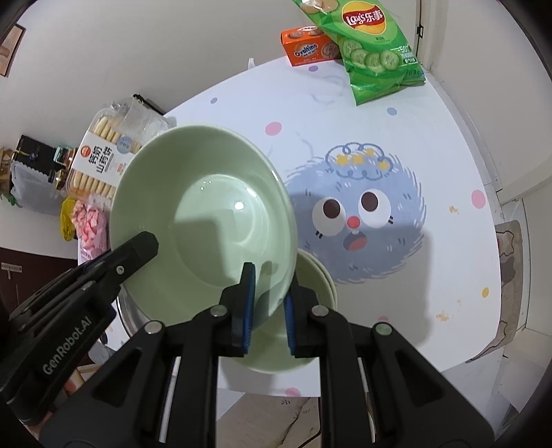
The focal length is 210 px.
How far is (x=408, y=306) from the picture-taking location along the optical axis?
183 mm

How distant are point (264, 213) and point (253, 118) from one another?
227 mm

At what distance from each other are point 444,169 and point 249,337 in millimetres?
277

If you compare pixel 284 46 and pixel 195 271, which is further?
pixel 284 46

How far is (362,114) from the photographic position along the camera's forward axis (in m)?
0.24

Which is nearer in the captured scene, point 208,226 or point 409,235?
point 208,226

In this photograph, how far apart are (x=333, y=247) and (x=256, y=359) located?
0.14m

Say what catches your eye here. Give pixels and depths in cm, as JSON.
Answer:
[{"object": "large green bowl", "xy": [203, 213], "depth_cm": 15.0}]

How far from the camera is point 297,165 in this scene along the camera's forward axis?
0.27m

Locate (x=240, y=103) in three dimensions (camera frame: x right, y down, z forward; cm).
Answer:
(-4.5, -19.3, 32.6)

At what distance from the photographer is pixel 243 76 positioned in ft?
1.12

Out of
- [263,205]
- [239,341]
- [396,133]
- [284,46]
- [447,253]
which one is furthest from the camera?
[284,46]

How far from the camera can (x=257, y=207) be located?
142 millimetres

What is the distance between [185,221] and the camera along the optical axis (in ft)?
0.50

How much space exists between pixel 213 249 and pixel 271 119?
226 mm

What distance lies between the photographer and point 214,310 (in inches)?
3.03

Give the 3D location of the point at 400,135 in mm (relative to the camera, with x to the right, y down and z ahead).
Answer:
(172, -104, 219)

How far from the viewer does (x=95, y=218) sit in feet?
1.12
